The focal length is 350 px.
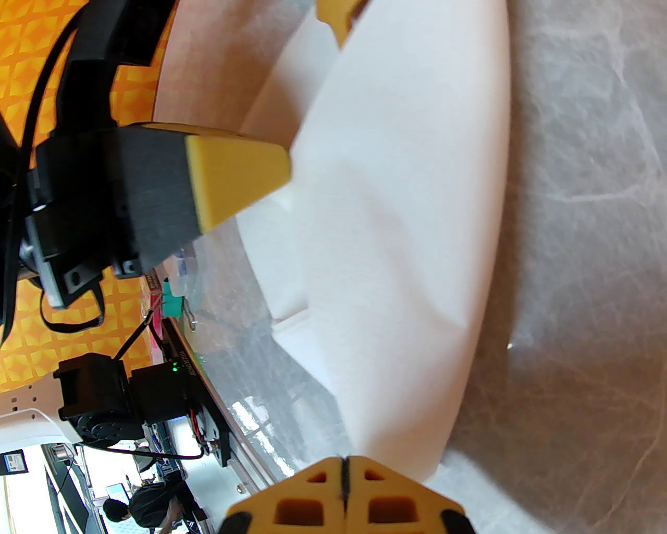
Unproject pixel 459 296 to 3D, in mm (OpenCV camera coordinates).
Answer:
(29, 3, 81)

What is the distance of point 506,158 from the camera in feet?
0.229

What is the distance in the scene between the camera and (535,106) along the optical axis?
6.3cm

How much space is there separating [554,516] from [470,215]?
0.089 metres

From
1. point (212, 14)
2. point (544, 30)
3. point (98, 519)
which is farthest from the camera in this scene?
point (98, 519)

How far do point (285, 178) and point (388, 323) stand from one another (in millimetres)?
66

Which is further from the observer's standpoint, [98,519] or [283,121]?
[98,519]

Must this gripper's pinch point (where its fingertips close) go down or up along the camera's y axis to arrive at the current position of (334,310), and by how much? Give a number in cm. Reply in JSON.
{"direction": "up", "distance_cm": 4.1}

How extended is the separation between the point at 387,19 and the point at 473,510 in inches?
6.06

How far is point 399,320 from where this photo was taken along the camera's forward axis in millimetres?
94

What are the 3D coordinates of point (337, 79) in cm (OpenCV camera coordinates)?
(0.0, -6.7, 9.8)

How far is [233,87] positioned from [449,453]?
0.219 m

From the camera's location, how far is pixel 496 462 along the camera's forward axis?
3.30 inches

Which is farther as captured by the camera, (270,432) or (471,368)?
(270,432)

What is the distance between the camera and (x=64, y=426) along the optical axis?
8.95 inches

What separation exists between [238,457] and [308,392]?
17.2cm

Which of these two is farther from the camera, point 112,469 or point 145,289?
point 112,469

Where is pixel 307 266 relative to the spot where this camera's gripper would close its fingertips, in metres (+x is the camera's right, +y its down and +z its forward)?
(-0.012, -0.056, 0.032)

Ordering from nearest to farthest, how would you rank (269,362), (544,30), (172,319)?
1. (544,30)
2. (269,362)
3. (172,319)

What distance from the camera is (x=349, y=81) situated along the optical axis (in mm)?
95

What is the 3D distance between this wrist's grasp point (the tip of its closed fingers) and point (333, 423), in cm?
5.6

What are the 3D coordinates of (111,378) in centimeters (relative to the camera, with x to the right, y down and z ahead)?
(-21.6, 8.8, 27.1)

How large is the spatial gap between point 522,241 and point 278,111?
0.121 metres

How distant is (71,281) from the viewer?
10.6 centimetres

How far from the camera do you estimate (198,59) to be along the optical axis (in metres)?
0.238

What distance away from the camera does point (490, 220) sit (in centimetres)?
7.3

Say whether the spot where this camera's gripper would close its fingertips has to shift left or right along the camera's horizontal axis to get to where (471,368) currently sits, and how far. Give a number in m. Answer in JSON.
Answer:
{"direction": "right", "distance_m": 0.034}
